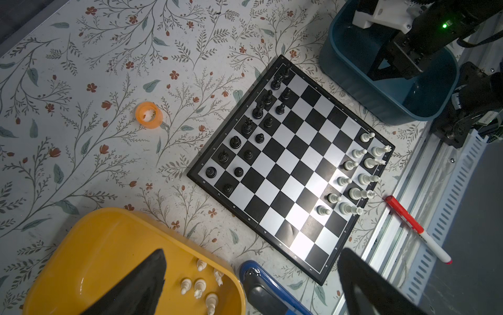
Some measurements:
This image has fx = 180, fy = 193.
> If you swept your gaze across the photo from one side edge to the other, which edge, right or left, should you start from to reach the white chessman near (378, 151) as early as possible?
right
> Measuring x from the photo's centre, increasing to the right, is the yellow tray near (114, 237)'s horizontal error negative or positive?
negative
